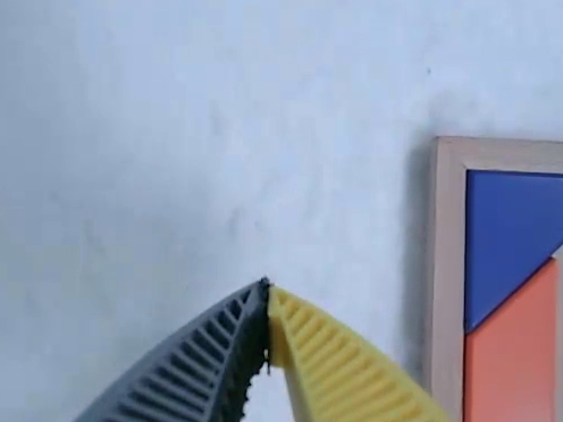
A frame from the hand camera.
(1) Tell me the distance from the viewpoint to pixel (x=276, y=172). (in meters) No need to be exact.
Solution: Approximately 0.16 m.
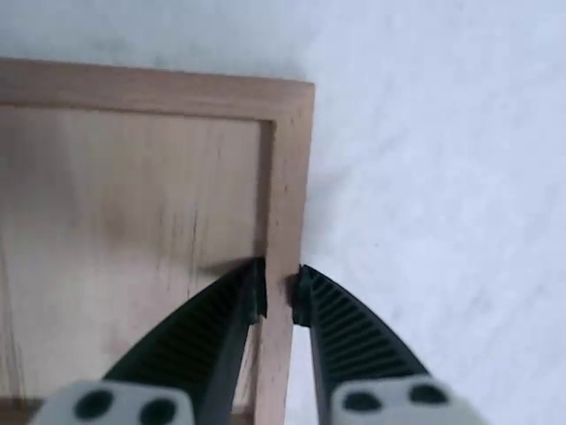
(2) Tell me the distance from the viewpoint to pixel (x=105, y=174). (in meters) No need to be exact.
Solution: Approximately 0.12 m.
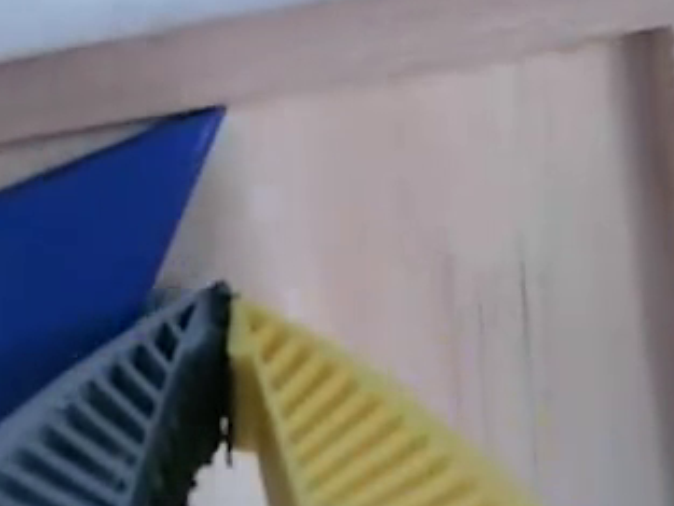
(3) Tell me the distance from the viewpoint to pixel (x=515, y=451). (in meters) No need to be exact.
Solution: Approximately 0.14 m.
